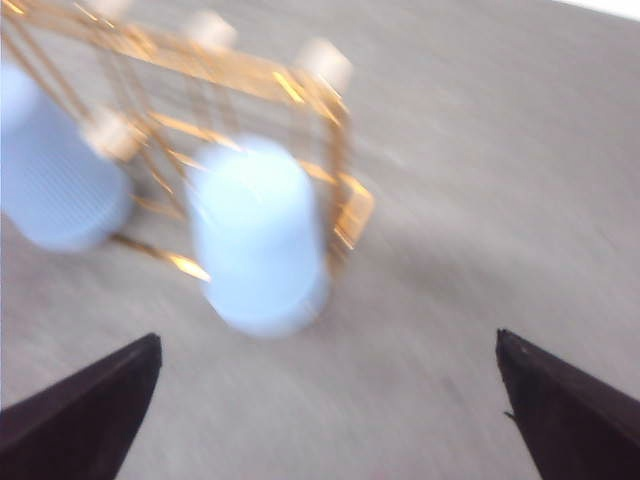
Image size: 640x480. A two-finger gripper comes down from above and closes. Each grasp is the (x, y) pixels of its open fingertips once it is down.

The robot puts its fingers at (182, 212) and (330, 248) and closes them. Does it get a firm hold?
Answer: Yes

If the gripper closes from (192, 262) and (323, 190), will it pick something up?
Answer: Yes

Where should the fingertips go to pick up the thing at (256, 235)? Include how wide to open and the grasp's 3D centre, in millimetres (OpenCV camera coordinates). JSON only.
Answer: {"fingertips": [[183, 257], [333, 204]], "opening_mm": 83, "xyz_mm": [-36, -5, 240]}

